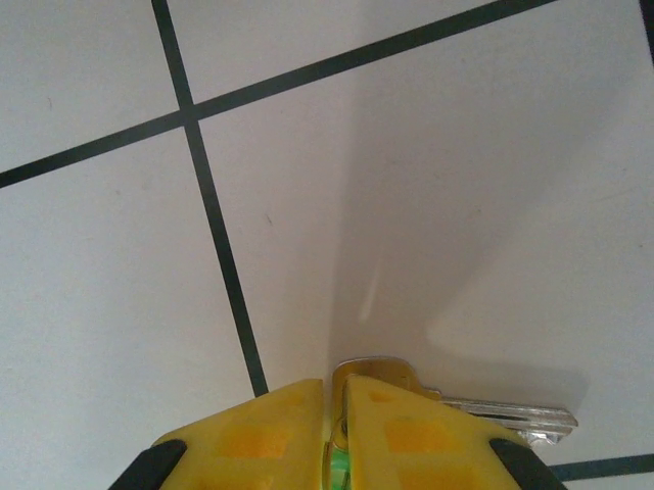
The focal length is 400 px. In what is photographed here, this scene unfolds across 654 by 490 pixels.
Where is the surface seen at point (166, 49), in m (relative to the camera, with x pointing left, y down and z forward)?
(0.039, -0.049, 0.098)

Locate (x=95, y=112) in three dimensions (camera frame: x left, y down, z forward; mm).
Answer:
(59, -35, 103)

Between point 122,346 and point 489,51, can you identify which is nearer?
point 489,51

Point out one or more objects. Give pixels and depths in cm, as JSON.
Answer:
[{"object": "silver key", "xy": [505, 412], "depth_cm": 8.9}, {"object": "green key", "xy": [335, 464], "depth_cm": 9.2}]

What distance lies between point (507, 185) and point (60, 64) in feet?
0.37

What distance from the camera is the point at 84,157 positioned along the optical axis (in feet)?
0.34

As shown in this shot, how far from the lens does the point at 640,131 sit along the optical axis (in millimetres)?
80

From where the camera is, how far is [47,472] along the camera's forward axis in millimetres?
115

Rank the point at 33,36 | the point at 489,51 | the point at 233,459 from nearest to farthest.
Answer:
the point at 233,459, the point at 489,51, the point at 33,36

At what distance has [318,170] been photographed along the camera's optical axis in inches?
3.67

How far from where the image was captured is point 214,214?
0.10 m

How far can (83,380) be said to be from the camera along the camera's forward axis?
11.0 cm

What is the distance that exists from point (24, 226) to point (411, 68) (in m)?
0.11

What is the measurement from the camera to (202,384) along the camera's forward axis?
103 millimetres

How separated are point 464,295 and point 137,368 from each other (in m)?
0.09

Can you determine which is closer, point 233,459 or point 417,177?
point 233,459

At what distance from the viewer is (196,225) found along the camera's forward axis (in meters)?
0.10
